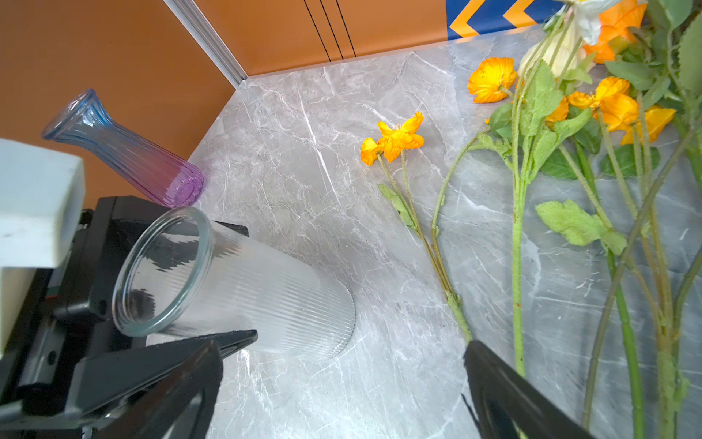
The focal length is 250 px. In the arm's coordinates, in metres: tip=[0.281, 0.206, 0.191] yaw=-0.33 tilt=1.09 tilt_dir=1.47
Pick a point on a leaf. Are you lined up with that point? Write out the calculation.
Leaf: pixel (625, 151)
Going straight down, the gripper lands at: (418, 369)
Offset right in the image ≈ 0.229 m
Offset up in the image ≈ 0.164 m
Image right, in the arm's axes = (cos(yaw), sin(yaw)) = (cos(-0.33), sin(-0.33)) = (0.946, -0.324)
Image up, in the arm's axes = (-sin(yaw), cos(yaw)) = (0.324, 0.946)
Move = offset right × image right + offset up × image up = 0.229 × (0.946, -0.324) + 0.164 × (0.324, 0.946) = (0.270, 0.081) m
Target = tip + move = (0.281, 0.206) + (0.270, 0.081) = (0.551, 0.287) m
Length of the move = √(0.270² + 0.081²) = 0.282 m
Lined up (within 0.02 m)? 0.282 ≥ 0.02, so no
